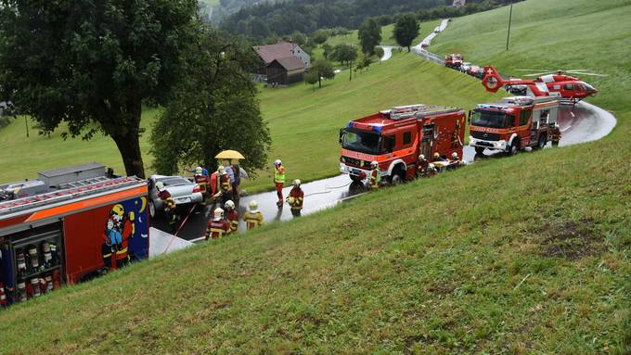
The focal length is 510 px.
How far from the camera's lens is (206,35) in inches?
1029

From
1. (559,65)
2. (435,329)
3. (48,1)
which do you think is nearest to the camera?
(435,329)

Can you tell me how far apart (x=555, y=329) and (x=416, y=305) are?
6.15ft

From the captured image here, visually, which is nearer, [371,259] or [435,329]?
[435,329]

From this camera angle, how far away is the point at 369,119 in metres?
21.0

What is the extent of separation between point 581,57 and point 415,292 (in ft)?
196

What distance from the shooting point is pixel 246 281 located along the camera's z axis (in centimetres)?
966

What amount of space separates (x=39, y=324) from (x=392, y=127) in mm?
13829

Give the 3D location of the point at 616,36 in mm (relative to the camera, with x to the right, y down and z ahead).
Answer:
(37343, -17492, 63375)

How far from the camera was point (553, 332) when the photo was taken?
5.79m

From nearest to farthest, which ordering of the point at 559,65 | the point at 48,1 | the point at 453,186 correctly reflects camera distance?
the point at 453,186 → the point at 48,1 → the point at 559,65

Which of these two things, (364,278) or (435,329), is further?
(364,278)

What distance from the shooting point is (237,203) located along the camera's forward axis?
65.0 feet

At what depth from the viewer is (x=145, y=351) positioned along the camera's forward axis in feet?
25.2

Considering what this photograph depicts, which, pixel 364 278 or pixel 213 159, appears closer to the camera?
pixel 364 278

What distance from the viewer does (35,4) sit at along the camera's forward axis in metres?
16.9

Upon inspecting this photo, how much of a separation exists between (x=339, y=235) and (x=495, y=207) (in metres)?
3.45

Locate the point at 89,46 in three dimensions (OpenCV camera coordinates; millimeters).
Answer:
(-7392, -4281, 16719)

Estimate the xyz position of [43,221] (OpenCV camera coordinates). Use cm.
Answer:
(-615, 98, 1153)

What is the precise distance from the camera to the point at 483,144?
2469cm

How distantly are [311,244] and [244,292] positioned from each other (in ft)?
8.35

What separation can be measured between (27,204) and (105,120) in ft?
28.7

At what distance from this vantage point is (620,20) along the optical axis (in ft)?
254
